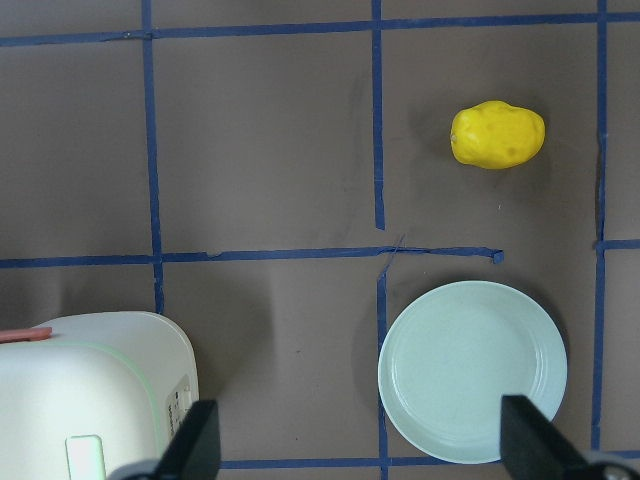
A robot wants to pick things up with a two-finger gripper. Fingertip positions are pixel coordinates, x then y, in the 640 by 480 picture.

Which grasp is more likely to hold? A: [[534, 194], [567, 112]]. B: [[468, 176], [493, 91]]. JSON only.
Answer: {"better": "B", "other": "misses"}

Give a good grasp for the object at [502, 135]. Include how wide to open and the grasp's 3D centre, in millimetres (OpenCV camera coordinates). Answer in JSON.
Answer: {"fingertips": [[482, 178], [504, 95]], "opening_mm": 85, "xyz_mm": [168, -100, 464]}

